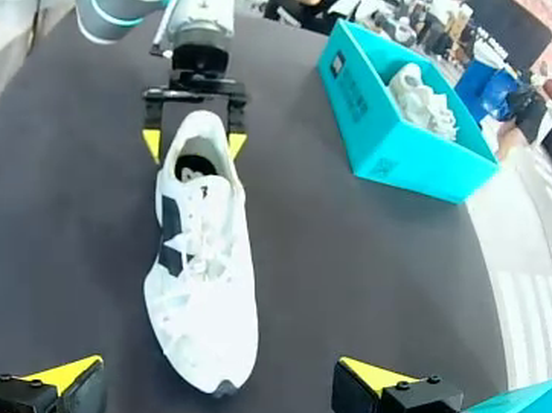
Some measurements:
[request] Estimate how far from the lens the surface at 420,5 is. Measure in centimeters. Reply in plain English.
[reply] From where the picture was taken, the surface at 420,5 is about 350.7 centimeters away.
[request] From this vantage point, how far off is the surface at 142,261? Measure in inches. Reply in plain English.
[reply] The z-distance from the camera to the surface at 142,261 is 13.3 inches.
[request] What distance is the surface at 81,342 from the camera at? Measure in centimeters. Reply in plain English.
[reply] The distance between the lens and the surface at 81,342 is 26.2 centimeters.
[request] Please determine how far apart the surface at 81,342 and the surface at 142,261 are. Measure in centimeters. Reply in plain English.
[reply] The estimated distance from the surface at 142,261 to the surface at 81,342 is 11.6 centimeters.
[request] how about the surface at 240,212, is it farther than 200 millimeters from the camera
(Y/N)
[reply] Y
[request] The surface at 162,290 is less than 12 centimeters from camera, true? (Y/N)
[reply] N
